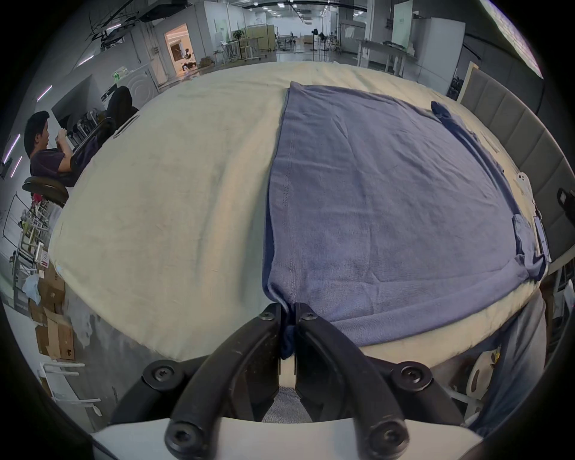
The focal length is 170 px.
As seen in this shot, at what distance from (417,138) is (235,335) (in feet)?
1.222

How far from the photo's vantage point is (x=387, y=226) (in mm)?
157

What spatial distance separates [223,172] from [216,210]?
5.5 cm

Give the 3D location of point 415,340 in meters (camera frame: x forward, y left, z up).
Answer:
(0.112, -0.125, -0.107)

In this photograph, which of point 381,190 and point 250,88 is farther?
point 250,88

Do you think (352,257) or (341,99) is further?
(341,99)

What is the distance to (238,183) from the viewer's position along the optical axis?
18.3 cm

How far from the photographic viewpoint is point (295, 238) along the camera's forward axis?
5.98 inches

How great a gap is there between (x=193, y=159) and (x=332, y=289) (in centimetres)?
24.4

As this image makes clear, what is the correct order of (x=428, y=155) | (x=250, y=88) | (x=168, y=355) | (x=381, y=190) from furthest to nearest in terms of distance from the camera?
1. (x=250, y=88)
2. (x=428, y=155)
3. (x=381, y=190)
4. (x=168, y=355)

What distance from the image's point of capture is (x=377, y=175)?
183 mm

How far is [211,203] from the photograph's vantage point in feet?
0.567

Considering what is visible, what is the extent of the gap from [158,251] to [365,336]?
221 mm

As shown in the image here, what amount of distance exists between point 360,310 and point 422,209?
142 millimetres

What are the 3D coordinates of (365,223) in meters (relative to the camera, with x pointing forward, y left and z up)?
(0.157, -0.077, 0.007)

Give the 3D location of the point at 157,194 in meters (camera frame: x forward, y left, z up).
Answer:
(0.188, 0.180, 0.051)

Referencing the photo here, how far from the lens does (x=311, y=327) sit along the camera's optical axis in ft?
0.246

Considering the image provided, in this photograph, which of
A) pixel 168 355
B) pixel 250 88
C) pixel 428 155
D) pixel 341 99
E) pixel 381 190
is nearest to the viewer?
pixel 168 355

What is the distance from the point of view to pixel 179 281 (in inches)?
5.46

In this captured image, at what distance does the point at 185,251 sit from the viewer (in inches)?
5.95

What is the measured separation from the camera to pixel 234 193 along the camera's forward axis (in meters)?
0.177

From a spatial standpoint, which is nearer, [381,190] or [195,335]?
[195,335]

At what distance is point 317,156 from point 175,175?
19.8 cm
